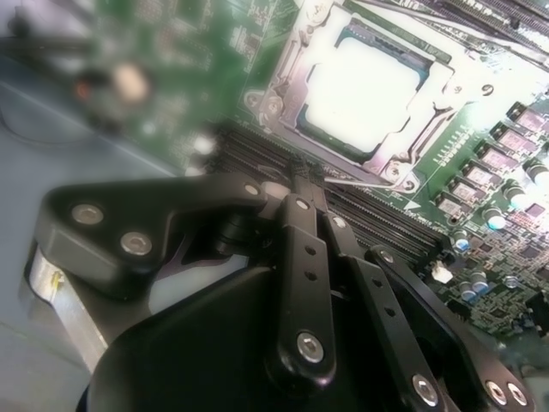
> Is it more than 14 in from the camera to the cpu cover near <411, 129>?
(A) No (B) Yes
A
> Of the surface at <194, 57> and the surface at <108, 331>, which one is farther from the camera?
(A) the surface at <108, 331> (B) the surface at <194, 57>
B
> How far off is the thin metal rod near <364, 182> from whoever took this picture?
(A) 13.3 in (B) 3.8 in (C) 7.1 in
C
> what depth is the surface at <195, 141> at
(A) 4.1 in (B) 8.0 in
B
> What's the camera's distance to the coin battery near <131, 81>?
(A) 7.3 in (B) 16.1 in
A
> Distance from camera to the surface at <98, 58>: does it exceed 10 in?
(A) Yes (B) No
B
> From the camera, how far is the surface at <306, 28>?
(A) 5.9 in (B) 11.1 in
A
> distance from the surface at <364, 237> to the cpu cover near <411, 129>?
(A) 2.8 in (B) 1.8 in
A
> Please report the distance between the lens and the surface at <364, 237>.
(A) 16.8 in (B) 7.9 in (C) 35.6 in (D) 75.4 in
B
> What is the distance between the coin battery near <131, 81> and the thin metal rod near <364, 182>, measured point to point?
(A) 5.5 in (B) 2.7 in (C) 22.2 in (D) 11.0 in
A
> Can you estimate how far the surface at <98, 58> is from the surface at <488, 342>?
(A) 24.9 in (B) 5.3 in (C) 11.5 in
C
